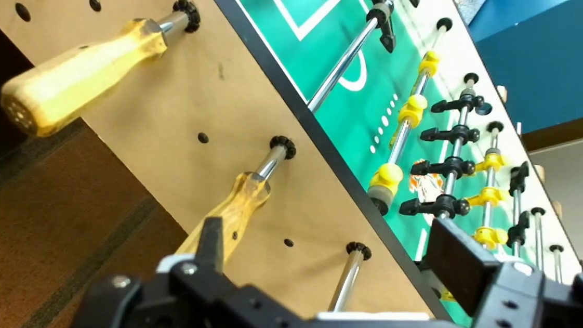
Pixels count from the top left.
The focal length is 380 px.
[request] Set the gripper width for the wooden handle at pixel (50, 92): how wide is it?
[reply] roughly 33 mm
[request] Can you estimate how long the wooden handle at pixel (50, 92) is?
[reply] I'd put the wooden handle at pixel (50, 92) at 124 mm.
